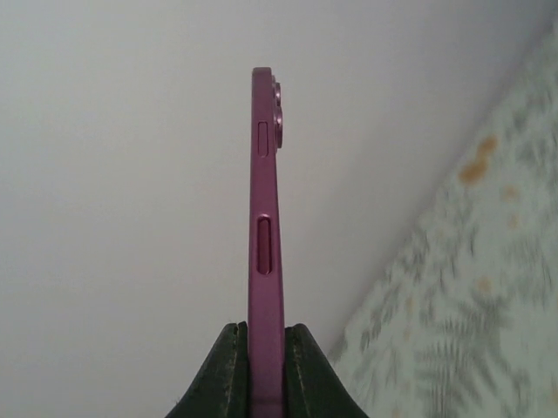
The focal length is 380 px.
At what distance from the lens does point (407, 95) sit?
1.631ft

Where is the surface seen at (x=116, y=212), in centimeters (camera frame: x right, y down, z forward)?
(-18.8, 0.4, 42.7)

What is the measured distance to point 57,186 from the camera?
0.401m

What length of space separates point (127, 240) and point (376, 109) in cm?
35.0

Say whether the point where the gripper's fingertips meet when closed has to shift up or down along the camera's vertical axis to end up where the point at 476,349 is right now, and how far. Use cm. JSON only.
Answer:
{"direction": "down", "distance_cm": 10.7}

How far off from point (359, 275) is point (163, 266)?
27.6 centimetres

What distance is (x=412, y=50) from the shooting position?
48.3cm

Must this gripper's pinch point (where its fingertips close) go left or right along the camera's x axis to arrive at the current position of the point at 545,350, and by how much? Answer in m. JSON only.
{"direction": "right", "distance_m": 0.237}

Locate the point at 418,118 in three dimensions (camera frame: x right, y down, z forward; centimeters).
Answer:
(18.6, -12.0, 51.2)

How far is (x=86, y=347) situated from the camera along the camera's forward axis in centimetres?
46.0

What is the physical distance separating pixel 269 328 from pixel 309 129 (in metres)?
0.411

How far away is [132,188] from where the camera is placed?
425mm

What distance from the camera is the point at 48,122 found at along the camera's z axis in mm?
382

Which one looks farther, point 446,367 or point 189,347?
point 189,347

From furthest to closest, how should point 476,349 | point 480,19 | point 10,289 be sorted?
point 480,19, point 10,289, point 476,349

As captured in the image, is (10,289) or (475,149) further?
(475,149)

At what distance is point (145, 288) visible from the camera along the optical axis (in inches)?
18.16

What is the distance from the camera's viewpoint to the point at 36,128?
380 millimetres

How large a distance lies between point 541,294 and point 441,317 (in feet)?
0.342

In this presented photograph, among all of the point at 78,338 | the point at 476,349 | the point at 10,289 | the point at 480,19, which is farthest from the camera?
the point at 480,19

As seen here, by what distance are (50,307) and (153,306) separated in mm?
119

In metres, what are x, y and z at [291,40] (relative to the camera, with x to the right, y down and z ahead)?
(0.014, -0.194, 0.434)

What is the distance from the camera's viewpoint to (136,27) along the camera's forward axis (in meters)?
0.384

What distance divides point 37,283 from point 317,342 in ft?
1.259

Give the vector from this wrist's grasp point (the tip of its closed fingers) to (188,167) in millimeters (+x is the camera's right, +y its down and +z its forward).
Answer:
(-103, -83, 342)

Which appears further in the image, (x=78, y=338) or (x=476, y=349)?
(x=78, y=338)

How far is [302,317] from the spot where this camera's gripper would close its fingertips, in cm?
46.6
